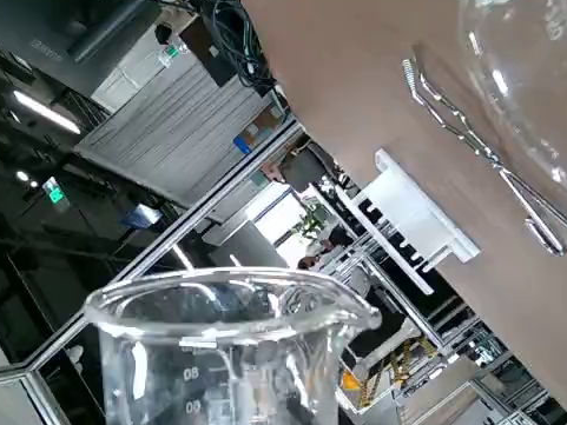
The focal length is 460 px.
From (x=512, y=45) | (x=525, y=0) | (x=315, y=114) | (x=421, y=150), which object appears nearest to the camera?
(x=525, y=0)

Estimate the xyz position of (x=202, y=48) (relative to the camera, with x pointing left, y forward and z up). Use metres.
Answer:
(0.206, 1.167, 0.411)

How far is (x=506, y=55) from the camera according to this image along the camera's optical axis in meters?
0.25

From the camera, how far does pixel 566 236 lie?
40.1 cm

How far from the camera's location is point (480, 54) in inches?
10.37

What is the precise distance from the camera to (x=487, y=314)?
102.8 cm

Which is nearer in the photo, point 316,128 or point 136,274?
point 316,128

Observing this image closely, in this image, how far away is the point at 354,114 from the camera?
0.73 metres

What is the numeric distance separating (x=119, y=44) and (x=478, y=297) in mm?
1052

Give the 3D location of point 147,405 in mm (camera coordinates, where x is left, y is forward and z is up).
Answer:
(33, 109, -48)

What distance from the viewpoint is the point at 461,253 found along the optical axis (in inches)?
28.41

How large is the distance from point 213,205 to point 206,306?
3.889 ft

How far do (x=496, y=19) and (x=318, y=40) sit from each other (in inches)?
15.09

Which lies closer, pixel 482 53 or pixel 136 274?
pixel 482 53

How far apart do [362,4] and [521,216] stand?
0.826 ft

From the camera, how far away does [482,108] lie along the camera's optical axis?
1.201ft

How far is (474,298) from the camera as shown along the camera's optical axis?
1010 millimetres

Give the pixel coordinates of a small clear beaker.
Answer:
(226, 416)
